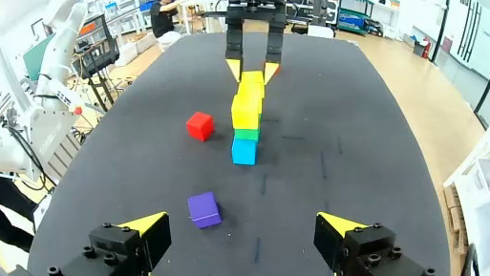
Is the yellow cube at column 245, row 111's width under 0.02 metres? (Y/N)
N
